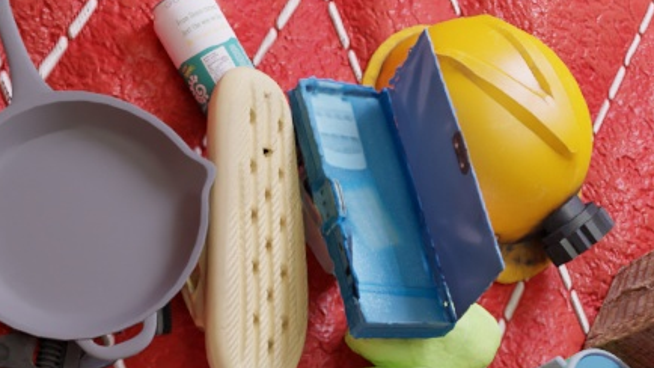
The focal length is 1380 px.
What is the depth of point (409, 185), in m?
1.03
